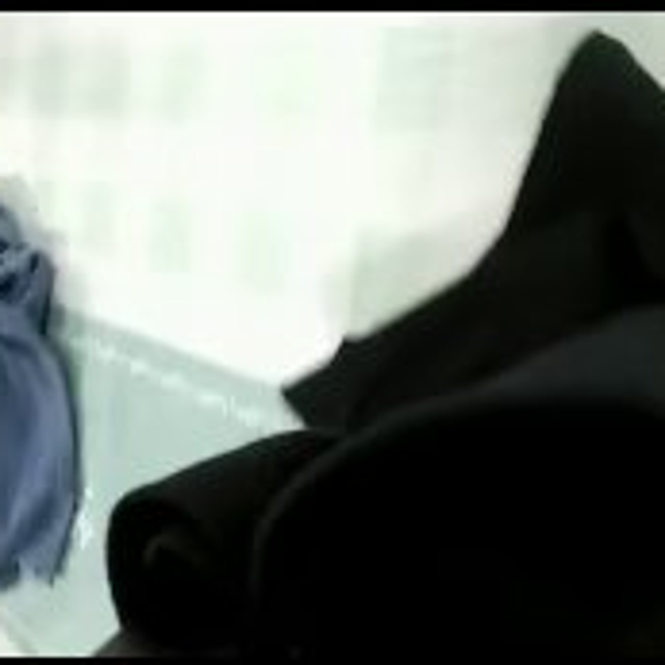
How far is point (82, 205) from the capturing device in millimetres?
584

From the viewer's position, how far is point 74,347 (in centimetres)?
59.8

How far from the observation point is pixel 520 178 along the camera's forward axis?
0.339 meters

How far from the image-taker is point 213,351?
1.587 ft

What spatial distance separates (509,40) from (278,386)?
19.2cm

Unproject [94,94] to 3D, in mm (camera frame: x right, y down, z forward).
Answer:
(-154, -154, 569)

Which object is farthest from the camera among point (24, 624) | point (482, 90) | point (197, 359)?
point (24, 624)

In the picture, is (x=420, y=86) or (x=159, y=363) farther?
(x=159, y=363)

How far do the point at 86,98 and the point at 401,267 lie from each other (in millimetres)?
299

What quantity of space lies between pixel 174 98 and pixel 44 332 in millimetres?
218

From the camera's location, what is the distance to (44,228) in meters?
0.628

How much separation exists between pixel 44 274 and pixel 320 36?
298mm

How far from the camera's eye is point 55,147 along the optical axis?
61.0 centimetres

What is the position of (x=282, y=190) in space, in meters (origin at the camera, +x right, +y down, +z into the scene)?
(-0.025, -0.070, 0.438)

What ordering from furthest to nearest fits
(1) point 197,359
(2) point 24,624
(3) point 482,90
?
1. (2) point 24,624
2. (1) point 197,359
3. (3) point 482,90

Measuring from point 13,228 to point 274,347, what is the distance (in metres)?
0.318

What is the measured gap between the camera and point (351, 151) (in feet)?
1.325

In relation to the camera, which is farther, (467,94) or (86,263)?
(86,263)

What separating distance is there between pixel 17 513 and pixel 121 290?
185 millimetres

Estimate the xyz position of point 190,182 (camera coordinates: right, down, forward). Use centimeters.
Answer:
(-8.0, -8.4, 49.4)

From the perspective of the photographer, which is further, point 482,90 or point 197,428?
point 197,428

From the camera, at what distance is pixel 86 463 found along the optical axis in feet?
1.932

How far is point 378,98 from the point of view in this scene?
39.1cm
